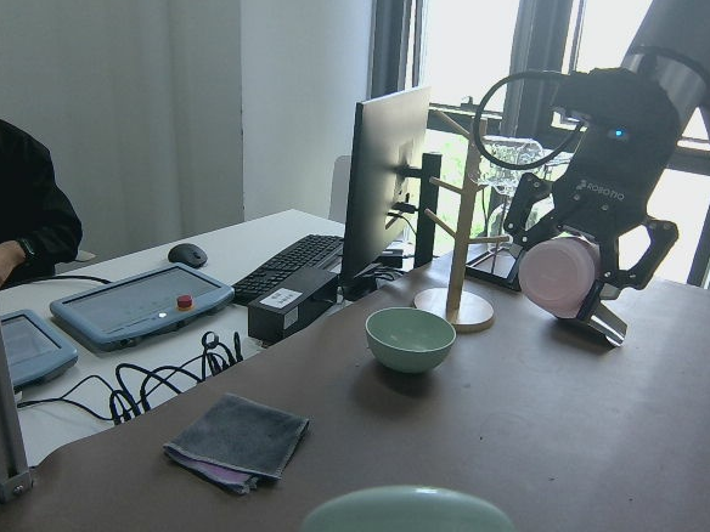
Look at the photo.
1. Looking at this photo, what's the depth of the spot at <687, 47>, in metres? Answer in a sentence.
The camera sees the spot at <687, 47> at a depth of 0.423 m.
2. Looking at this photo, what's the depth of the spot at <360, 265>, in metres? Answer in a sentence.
The camera sees the spot at <360, 265> at a depth of 1.084 m.
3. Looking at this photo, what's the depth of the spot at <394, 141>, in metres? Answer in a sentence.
The camera sees the spot at <394, 141> at a depth of 1.115 m.
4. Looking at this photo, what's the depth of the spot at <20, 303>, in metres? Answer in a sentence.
The camera sees the spot at <20, 303> at a depth of 1.138 m.
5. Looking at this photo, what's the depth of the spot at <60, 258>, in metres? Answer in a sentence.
The camera sees the spot at <60, 258> at a depth of 1.541 m.
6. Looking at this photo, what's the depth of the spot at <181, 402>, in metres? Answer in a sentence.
The camera sees the spot at <181, 402> at a depth of 0.719 m.
